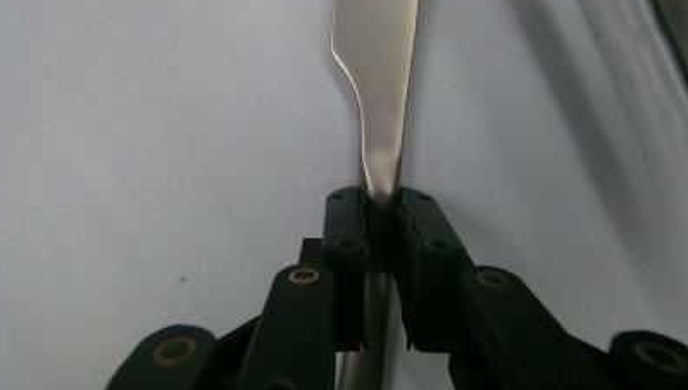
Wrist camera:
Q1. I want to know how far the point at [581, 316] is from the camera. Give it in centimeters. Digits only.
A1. 11.5

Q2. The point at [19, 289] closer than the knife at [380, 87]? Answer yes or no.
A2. No.

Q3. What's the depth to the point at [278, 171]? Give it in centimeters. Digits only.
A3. 10.6

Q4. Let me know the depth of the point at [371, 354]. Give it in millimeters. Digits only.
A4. 97

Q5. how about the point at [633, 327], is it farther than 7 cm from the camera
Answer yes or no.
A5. Yes.

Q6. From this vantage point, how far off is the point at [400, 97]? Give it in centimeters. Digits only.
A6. 9.0

